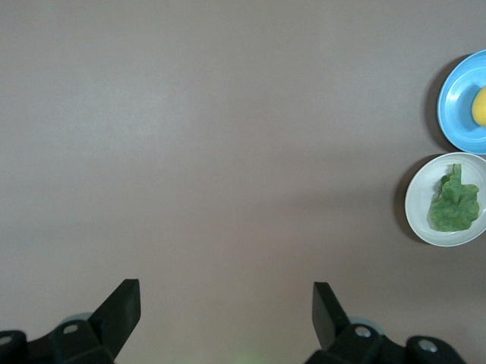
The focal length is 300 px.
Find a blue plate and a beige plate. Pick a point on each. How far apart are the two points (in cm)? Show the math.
Blue plate: at (456, 114), depth ~ 58.2 cm
Beige plate: at (421, 221), depth ~ 61.9 cm
Gap across the image ~ 22.3 cm
Depth gap = 61.9 - 58.2 = 3.7 cm
Total distance = sqrt(gap across the image**2 + depth gap**2) = sqrt(22.3**2 + 3.7**2) = 22.6 cm
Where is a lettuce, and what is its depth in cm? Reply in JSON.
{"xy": [454, 202], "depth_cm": 60.4}
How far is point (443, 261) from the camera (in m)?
0.648
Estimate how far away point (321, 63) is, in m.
0.567
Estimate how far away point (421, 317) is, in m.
0.671
